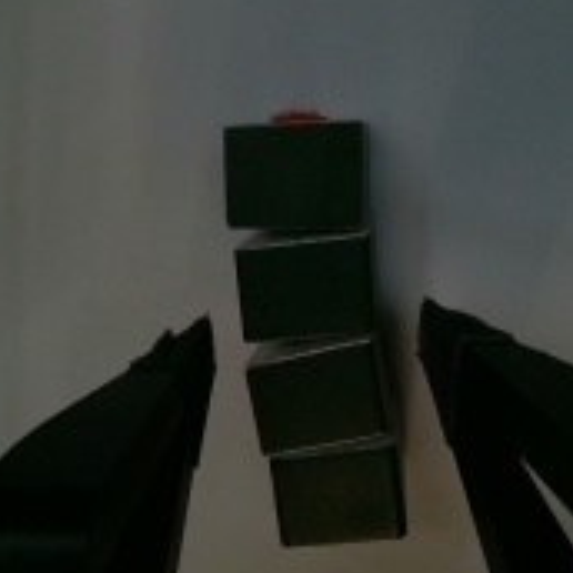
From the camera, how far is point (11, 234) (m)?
Around 0.196 metres

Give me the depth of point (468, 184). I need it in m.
Around 0.155 metres

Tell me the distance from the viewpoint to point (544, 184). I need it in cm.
Around 15.0 centimetres

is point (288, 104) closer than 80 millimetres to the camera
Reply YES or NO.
NO

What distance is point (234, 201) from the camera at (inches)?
Around 5.3 inches

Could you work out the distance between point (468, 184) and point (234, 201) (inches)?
Around 2.8 inches

